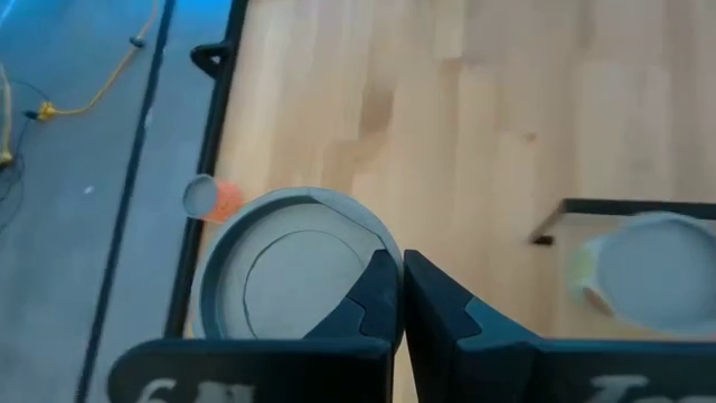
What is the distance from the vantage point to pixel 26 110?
2.23m

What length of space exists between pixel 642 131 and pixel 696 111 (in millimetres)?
56

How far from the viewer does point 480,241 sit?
444mm

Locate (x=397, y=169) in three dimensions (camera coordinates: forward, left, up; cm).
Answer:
(49.8, -5.0, 4.8)

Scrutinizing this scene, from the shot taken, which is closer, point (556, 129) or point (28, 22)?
point (556, 129)

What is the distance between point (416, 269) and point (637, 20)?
0.55 meters

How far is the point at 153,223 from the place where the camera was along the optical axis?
1.70m

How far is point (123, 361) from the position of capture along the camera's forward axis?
0.118ft

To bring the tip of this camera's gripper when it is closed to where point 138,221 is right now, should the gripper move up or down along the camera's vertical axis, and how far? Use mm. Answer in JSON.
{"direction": "down", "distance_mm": 59}

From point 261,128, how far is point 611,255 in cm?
51.1

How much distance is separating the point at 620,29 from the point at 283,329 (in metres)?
0.55

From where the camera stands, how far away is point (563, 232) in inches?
11.57

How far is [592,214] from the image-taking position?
25.6 centimetres

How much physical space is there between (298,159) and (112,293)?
1.63 meters

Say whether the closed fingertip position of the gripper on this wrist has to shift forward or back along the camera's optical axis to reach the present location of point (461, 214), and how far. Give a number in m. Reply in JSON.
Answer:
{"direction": "forward", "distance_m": 0.348}

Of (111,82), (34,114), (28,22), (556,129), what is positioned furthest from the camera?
(28,22)

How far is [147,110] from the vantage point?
1895mm

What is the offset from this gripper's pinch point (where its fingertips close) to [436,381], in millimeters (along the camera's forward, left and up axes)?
(-41, -4, -14)

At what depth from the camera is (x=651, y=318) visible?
0.19 metres

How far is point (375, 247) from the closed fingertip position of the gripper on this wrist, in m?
0.009

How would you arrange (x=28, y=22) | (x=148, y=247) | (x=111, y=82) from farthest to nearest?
(x=28, y=22) > (x=111, y=82) > (x=148, y=247)

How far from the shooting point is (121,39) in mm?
2105

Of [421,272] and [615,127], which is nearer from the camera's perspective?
[421,272]

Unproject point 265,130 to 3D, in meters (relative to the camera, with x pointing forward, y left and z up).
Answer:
(0.582, 0.153, 0.120)

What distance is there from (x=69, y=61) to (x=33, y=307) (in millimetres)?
1466

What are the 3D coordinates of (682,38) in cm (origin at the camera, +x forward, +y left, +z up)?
(42.7, -38.3, 19.8)
